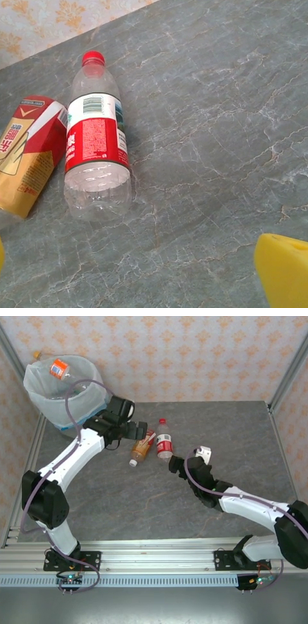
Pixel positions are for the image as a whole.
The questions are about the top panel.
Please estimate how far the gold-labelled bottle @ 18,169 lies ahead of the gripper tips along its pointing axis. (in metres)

About 0.165 m

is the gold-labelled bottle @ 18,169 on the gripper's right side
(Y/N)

N

